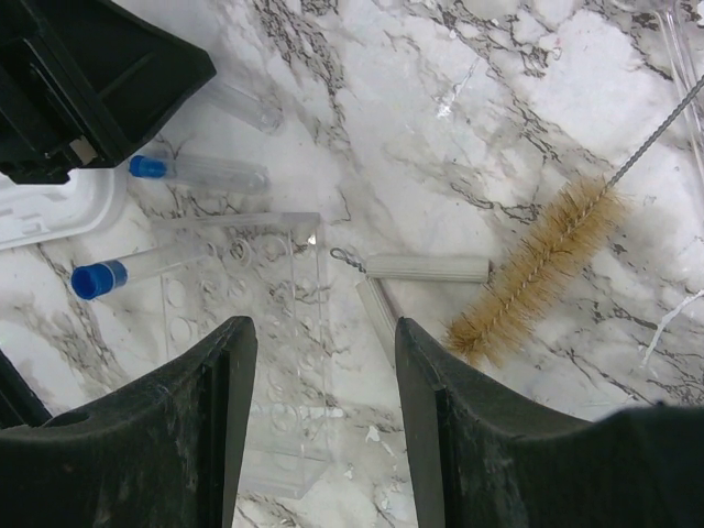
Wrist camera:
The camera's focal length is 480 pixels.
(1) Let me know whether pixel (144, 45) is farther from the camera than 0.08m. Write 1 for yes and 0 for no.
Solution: 1
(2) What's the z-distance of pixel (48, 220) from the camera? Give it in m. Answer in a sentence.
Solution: I'd estimate 0.285m.
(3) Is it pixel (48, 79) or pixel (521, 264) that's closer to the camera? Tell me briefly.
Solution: Pixel (48, 79), it seems.
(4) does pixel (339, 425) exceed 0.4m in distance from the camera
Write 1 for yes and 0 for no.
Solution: 0
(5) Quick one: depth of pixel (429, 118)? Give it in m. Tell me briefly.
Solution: Somewhere near 0.215m.
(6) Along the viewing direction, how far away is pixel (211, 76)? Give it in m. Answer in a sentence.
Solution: It's about 0.235m away.
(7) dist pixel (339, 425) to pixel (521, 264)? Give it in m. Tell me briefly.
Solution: Around 0.122m, point to point.
